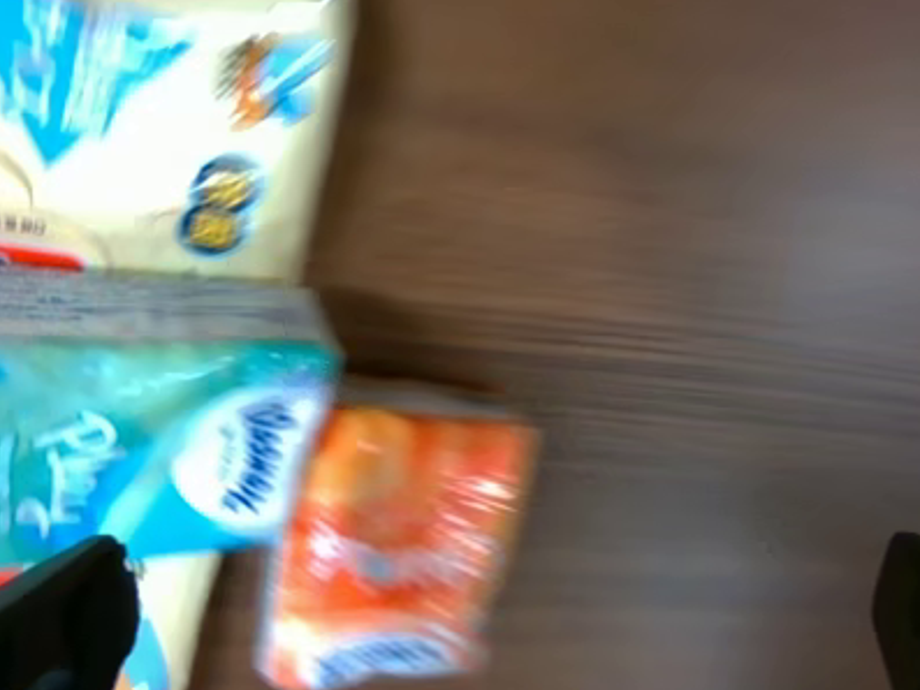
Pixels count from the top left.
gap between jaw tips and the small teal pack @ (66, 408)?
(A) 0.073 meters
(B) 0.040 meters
A
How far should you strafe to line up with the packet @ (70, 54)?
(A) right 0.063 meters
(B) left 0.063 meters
B
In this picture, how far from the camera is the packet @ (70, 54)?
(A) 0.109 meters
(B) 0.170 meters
A
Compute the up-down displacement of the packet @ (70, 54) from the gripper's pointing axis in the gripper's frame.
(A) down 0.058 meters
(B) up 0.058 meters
B
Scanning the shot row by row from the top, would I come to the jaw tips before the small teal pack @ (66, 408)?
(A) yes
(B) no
B
